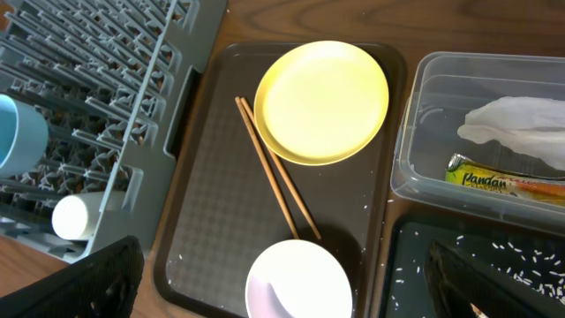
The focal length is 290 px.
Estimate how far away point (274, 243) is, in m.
0.38
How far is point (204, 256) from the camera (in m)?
0.41
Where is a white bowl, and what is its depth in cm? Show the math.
Pixel: (297, 286)
Endpoints: (247, 279), (347, 279)
Size in pixels = 347 − 247 = 100 px
Real size ≈ 11.3 cm
Distance = focal length × real size ÷ size in pixels = 290 × 11.3 ÷ 100 = 32.8 cm
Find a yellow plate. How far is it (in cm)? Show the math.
Pixel: (322, 91)
Endpoints: (254, 103), (387, 103)
Size in pixels = 387 − 254 = 133 px
Real size ≈ 18.5 cm
Distance = focal length × real size ÷ size in pixels = 290 × 18.5 ÷ 133 = 40.3 cm
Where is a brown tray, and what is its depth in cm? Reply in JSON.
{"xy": [228, 223], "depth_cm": 40.7}
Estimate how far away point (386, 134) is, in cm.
37.2
